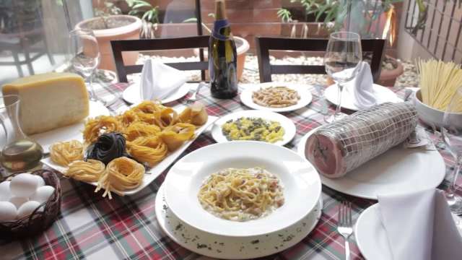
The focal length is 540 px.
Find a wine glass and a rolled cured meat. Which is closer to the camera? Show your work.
Wine glass: pixel (342, 63), depth ≈ 128.4 cm
Rolled cured meat: pixel (359, 137), depth ≈ 107.8 cm
Comparison: 107.8 < 128.4
Answer: rolled cured meat
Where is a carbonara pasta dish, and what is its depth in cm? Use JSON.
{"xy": [241, 193], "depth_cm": 101.2}
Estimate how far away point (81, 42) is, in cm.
143.3
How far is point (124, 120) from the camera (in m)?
1.270
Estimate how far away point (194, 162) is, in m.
1.102
